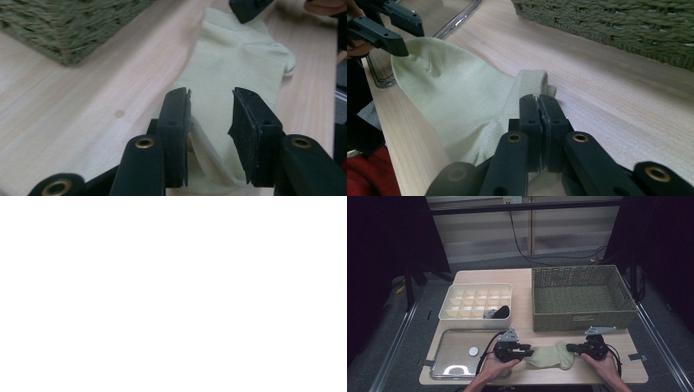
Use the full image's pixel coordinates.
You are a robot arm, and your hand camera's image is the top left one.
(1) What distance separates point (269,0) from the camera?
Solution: About 192 mm from the camera.
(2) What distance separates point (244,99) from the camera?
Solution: About 91 mm from the camera.
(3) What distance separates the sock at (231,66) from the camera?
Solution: About 195 mm from the camera.
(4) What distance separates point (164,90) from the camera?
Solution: About 174 mm from the camera.
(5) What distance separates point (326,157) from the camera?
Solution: About 61 mm from the camera.
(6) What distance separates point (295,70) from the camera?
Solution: About 213 mm from the camera.
